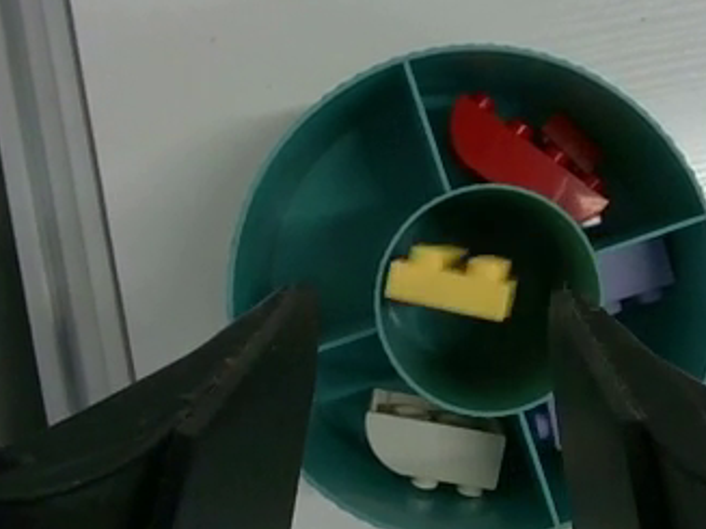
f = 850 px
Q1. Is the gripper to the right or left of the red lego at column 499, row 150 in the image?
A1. left

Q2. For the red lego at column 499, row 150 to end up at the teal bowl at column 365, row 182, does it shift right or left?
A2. left

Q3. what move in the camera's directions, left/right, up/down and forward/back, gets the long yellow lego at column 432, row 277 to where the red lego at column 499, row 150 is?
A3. right: 20 mm, up: 38 mm and forward: 61 mm

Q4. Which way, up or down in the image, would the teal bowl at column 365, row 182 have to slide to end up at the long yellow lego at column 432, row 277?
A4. down

